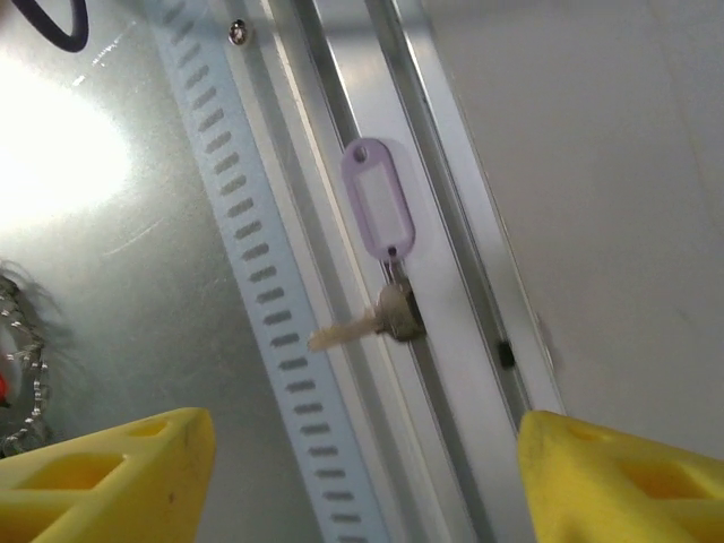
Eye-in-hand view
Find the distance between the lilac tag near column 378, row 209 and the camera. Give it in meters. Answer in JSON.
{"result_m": 0.170}
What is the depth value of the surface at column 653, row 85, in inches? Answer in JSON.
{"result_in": 4.7}
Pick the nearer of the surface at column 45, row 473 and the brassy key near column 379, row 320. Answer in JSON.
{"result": "surface at column 45, row 473"}
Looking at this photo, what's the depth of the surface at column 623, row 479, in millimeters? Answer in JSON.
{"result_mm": 66}
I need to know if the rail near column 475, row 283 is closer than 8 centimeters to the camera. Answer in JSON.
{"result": false}
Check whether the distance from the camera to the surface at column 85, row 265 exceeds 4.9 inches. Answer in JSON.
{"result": true}
